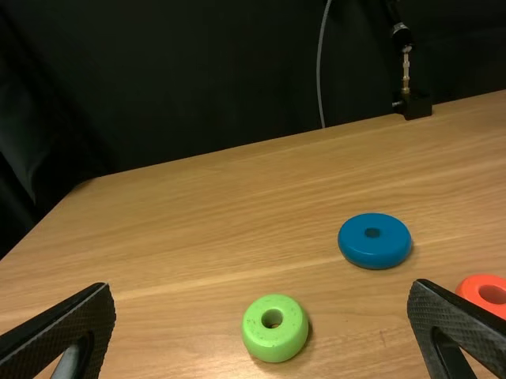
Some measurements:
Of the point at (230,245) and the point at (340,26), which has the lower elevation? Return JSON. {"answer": "point at (230,245)"}
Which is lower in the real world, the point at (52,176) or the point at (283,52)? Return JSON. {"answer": "point at (52,176)"}
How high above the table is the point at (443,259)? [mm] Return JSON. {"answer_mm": 0}
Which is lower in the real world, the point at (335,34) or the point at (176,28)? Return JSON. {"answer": "point at (335,34)"}
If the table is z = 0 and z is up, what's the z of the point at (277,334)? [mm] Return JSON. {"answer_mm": 20}
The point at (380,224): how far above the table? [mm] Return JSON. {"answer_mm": 19}
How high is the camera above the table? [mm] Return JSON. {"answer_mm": 223}
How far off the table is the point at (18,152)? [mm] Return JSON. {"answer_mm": 109}
